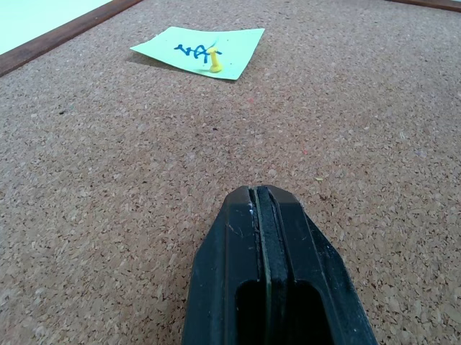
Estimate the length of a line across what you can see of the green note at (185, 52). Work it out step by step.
Real size ≈ 7.5 cm
Edge pixels: (136, 51), (252, 54)
Apparent size = √((252 − 136)² + (54 − 51)²) = 116 px
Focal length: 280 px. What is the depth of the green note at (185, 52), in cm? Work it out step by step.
Distance from the camera = focal length × real size / apparent size = 280 × 7.5 / 116 = 18.1 cm
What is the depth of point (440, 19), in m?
0.231
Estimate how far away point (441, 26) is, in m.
0.219
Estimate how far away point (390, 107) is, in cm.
15.0
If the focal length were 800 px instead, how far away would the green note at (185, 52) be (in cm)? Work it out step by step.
Distance from the camera = focal length × real size / apparent size = 800 × 7.5 / 116 = 51.7 cm
